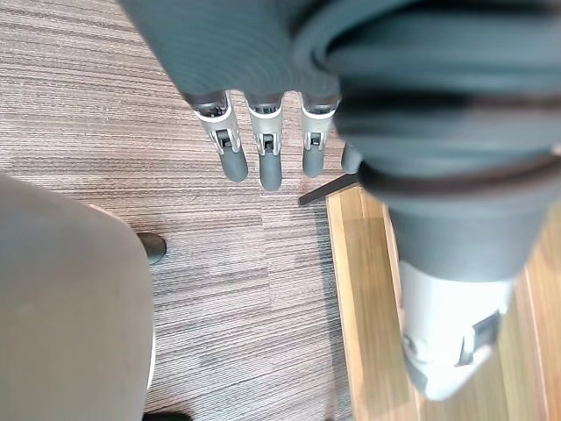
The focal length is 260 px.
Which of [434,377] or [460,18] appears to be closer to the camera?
[460,18]

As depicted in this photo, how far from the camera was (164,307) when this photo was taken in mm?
504

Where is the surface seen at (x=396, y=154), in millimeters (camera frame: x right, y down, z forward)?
(21, -13, 52)

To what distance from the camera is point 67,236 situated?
0.475ft

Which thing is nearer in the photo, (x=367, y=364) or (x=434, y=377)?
(x=434, y=377)

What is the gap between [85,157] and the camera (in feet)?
1.572

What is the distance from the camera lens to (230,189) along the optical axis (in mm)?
585

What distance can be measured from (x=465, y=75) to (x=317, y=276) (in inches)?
24.86

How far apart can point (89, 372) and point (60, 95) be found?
556 millimetres

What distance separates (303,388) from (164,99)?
27.59 inches

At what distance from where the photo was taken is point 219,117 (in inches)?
4.94

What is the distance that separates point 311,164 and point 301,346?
1.758 ft

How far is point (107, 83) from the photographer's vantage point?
0.508 m

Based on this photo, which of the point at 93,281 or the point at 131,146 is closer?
the point at 93,281

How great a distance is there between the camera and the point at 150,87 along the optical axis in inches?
21.27

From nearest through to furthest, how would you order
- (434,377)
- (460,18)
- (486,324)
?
1. (460,18)
2. (486,324)
3. (434,377)

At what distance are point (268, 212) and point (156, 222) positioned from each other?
9.29 inches

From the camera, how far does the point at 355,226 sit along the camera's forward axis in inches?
22.13

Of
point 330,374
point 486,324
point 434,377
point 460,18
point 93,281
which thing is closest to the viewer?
point 460,18

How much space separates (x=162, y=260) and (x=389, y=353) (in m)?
0.491

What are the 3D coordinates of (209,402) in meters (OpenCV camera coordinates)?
(-0.159, 0.362, 0.517)

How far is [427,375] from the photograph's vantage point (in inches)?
4.10

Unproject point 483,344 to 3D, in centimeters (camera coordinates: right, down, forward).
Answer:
(6.5, 4.2, 8.9)
